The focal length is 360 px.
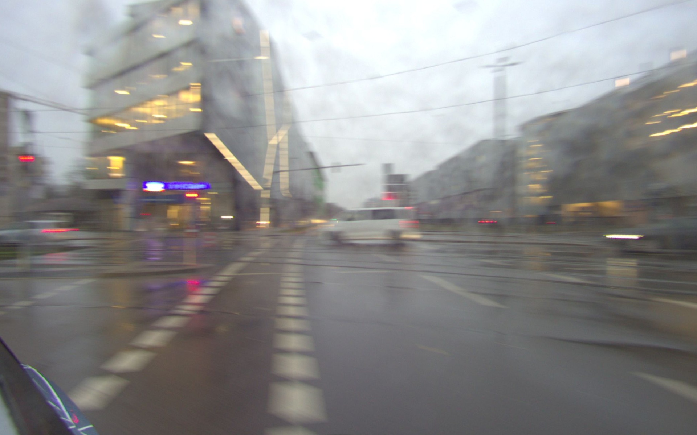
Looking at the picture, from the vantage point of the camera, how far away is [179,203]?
120 ft

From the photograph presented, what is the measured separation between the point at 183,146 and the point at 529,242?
3076 centimetres

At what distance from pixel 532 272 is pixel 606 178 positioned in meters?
71.6

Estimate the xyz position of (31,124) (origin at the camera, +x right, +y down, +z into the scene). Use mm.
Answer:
(-8676, -2478, 10073)

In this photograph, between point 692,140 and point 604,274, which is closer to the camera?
point 604,274

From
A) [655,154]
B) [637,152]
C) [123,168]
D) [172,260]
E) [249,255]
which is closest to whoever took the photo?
[172,260]

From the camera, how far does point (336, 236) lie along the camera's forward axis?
63.1 feet

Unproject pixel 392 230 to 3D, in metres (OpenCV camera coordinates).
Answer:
(2.53, 0.71, 18.35)

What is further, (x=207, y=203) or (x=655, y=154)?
(x=655, y=154)

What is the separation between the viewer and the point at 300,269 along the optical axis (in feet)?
33.1

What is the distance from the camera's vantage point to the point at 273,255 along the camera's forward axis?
14.3 meters

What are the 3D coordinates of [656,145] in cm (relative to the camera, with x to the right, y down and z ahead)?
(4707, -1029, 5441)

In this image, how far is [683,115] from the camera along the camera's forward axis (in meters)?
50.7

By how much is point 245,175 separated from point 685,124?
65664 millimetres

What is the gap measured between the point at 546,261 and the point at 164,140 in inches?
1239

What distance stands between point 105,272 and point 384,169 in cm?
2512

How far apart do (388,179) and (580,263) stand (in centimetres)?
2159

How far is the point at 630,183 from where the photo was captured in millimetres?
58865

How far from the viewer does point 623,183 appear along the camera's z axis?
6117 centimetres

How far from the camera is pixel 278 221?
192ft

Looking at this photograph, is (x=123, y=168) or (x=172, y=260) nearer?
(x=172, y=260)

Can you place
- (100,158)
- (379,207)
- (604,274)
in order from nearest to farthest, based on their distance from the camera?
(604,274) < (379,207) < (100,158)

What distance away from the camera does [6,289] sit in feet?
25.1
